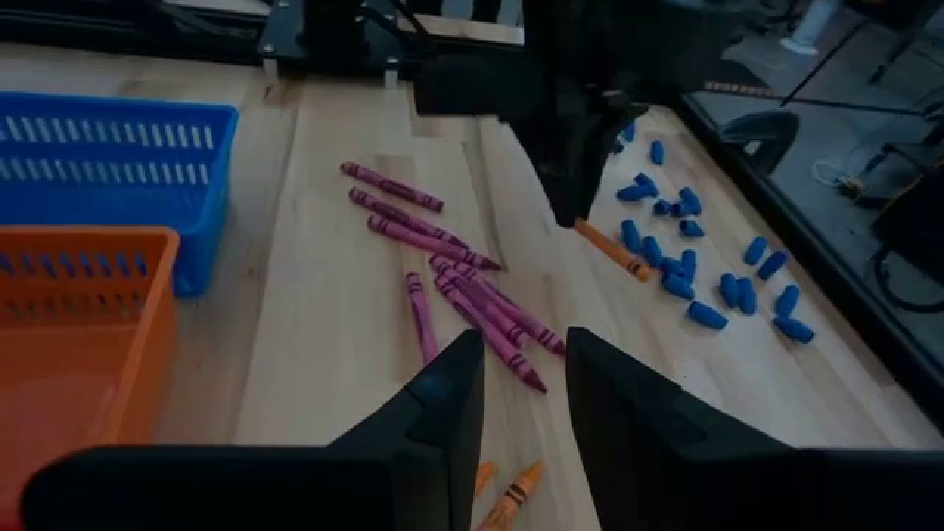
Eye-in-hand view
[request] Tell me whether the purple crayon @ column 506, row 351 is above or below the gripper axis in the wrist view, and how far.
[reply] 7.9 centimeters down
[request] The orange basket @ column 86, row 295 — left of the gripper or not? Write 1 for yes and 0 for no.
[reply] 1
[request] Can you tell me the distance from the gripper's fingers to the magenta crayon @ column 351, row 168?
[reply] Approximately 28.0 centimeters
[request] How far past the fingertips, in the pointing direction, is the purple crayon @ column 506, row 351?
[reply] Approximately 13.3 centimeters
[request] How far is the orange basket beyond where the jaws currently end, along the gripper axis?
[reply] Approximately 10.5 centimeters
